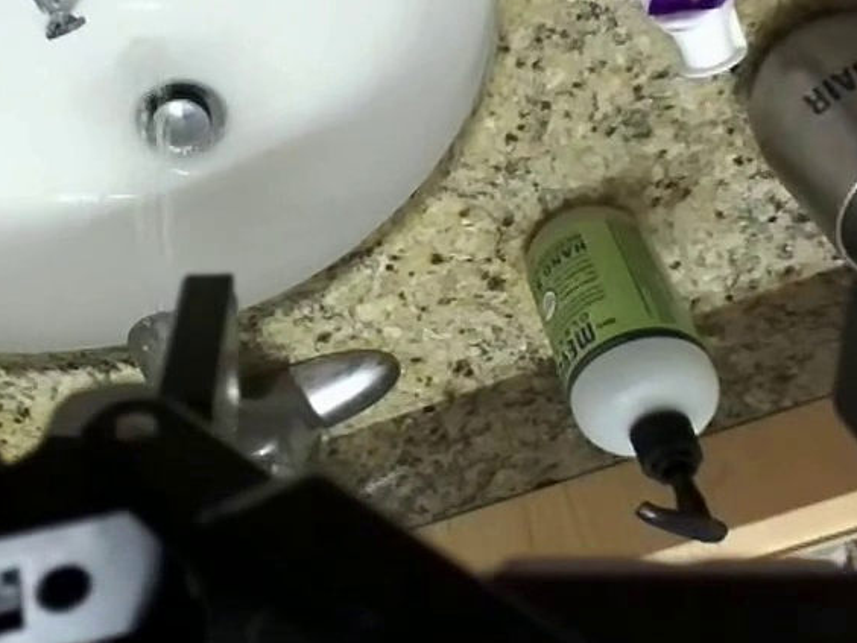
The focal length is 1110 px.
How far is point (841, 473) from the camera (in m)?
0.541
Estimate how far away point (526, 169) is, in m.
0.574
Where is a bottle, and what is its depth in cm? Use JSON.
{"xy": [610, 291], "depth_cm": 53.1}
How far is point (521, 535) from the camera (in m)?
0.583
